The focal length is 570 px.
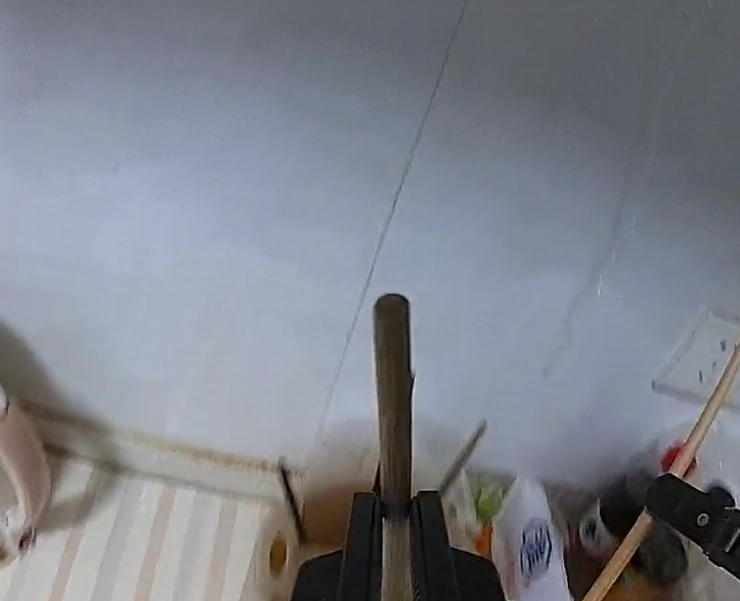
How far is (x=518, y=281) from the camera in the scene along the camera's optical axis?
14.40 inches

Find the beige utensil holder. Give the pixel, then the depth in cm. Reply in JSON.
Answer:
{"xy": [332, 503], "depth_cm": 31.7}

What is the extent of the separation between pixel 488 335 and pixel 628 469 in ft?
0.735

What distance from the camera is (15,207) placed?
33.8 centimetres

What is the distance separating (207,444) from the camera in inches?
19.04

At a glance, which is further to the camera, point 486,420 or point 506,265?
point 486,420

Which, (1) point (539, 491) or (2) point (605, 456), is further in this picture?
(2) point (605, 456)

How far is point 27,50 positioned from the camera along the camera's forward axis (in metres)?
0.269

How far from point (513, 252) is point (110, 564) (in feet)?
1.345

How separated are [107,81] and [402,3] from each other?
0.564ft

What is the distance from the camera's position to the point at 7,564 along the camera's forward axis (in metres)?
0.373

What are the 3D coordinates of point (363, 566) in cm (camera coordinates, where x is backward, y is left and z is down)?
(-8.8, 0.1, 4.5)

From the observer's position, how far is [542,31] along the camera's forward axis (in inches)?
10.39

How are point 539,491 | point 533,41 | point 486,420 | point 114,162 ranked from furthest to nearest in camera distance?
point 486,420 → point 539,491 → point 114,162 → point 533,41

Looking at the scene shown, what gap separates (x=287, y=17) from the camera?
26.7 centimetres

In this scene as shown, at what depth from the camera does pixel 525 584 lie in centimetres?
35.0

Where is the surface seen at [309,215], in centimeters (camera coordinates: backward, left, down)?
(-34.3, 3.7, -5.3)

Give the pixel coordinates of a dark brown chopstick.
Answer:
(391, 396)

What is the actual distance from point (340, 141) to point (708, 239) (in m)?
0.251
